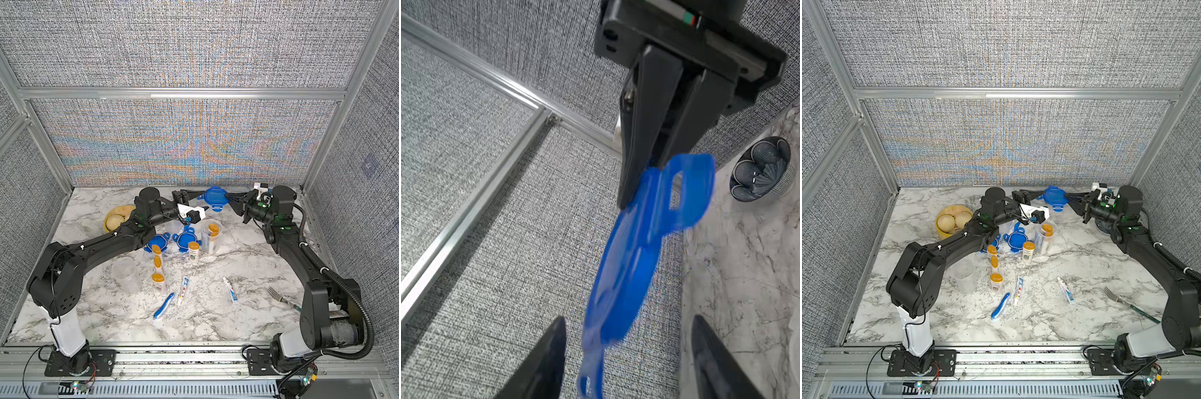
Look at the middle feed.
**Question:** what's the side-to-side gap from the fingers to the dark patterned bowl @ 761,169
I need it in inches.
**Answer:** Right 9.9 inches

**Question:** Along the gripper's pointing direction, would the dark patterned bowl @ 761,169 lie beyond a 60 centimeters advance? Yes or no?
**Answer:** No

